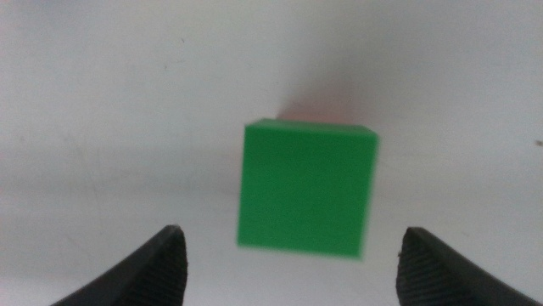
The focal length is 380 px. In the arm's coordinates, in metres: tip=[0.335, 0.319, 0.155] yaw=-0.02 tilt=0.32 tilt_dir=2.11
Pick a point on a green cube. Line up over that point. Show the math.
Green cube: at (306, 187)
Going straight down, the gripper lands at: (304, 223)
Offset right in the image ≈ 0.001 m
Offset up in the image ≈ 0.015 m
Image right, in the arm's axes = (cos(yaw), sin(yaw)) = (cos(-0.02), sin(-0.02)) = (1.000, -0.020)
Image up, in the arm's axes = (-sin(yaw), cos(yaw)) = (0.020, 1.000)
Move = offset right · image right + offset up · image up = 0.001 · (1.000, -0.020) + 0.015 · (0.020, 1.000) = (0.001, 0.015) m
Goal = tip + move = (0.335, 0.319) + (0.001, 0.015) = (0.336, 0.334) m
Length of the move = √(0.001² + 0.015²) = 0.015 m
Lined up before moving (within 0.02 m)? 0.015 < 0.02, so yes
